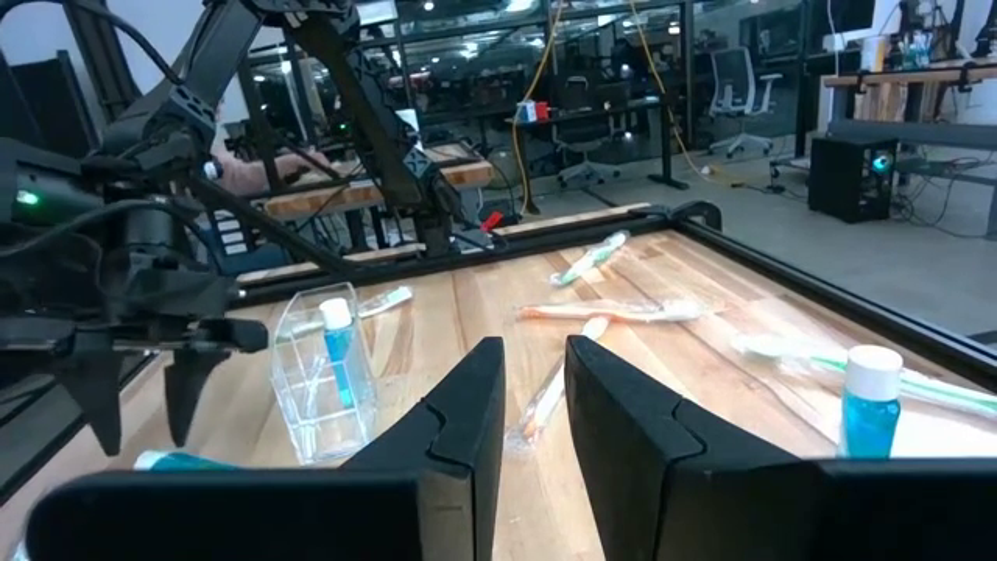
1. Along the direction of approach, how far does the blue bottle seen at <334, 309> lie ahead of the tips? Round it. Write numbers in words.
thirty centimetres
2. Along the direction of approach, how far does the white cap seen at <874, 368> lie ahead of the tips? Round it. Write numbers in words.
twelve centimetres
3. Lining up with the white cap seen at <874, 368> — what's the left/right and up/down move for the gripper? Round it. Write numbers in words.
seventeen centimetres to the right / seven centimetres down
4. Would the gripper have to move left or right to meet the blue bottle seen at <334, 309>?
left
